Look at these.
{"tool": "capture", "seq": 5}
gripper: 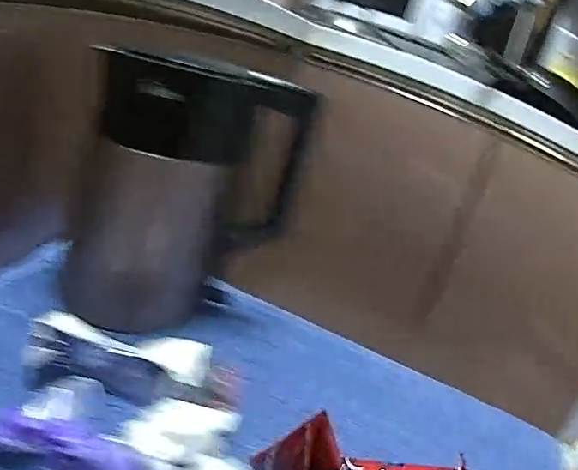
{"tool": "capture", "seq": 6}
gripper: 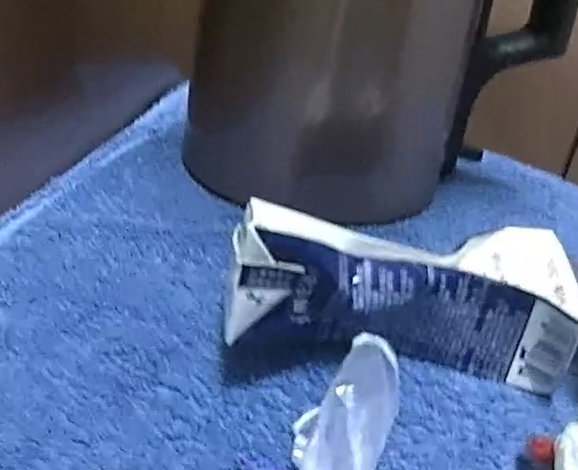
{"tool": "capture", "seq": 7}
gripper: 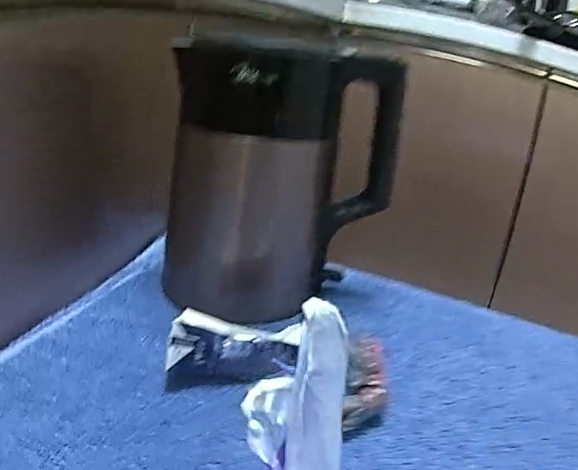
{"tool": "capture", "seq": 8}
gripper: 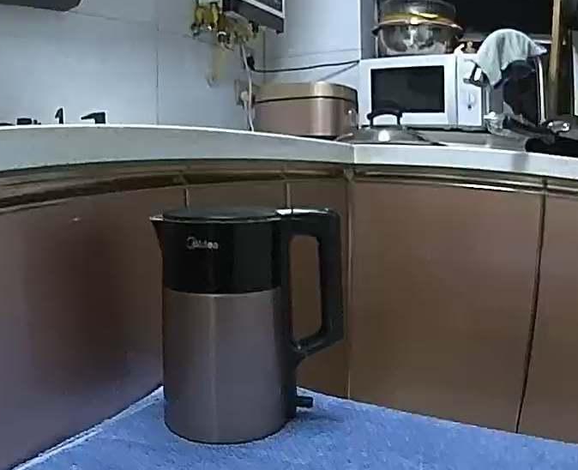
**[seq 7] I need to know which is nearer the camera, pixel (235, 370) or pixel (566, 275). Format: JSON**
{"value": "pixel (235, 370)"}

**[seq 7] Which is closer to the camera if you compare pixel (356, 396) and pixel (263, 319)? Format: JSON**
{"value": "pixel (356, 396)"}

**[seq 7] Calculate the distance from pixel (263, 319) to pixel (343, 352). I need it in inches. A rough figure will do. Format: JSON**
{"value_in": 13}

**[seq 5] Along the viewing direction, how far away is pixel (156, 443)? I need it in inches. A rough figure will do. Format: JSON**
{"value_in": 11}

